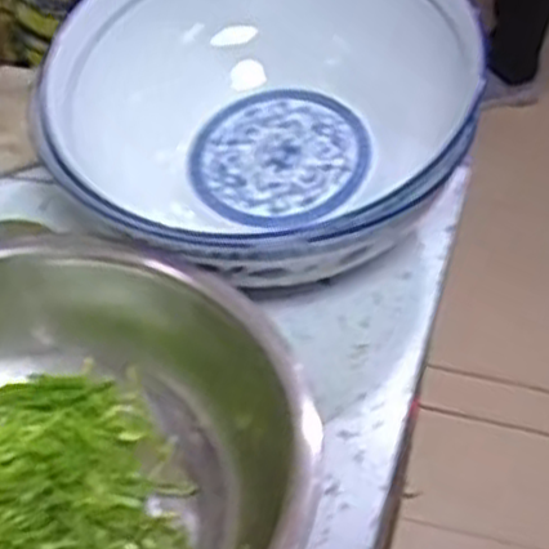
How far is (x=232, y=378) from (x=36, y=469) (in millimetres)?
146

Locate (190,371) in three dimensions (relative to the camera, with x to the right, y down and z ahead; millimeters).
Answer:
(-60, 70, 697)

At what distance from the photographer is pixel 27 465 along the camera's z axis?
0.658m

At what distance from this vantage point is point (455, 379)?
1.872 meters

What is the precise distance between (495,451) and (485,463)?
4.3 centimetres

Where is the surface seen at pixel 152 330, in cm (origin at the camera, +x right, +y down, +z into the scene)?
(-8.6, 4.0, 69.9)

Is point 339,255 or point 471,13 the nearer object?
point 339,255

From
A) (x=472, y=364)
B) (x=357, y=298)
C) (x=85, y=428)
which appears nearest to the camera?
(x=85, y=428)

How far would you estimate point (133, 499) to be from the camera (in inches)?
26.27

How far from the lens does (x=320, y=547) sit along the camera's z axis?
652 mm

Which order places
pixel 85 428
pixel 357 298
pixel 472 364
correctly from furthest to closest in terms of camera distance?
pixel 472 364, pixel 357 298, pixel 85 428

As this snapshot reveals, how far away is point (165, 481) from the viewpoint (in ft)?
2.252

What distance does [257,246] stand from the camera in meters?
0.691

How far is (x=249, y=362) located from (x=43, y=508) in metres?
0.169

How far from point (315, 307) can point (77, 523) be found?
266mm

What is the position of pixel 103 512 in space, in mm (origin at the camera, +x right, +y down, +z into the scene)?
(-115, 160, 652)

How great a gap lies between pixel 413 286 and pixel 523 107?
6.430 ft

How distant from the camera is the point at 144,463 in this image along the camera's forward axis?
2.297 feet

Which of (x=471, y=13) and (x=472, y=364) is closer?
(x=471, y=13)

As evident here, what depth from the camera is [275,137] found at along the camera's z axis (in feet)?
2.990

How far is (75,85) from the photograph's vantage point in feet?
2.808

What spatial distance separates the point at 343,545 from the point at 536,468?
115.2 centimetres

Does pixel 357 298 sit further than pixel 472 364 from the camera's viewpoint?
No
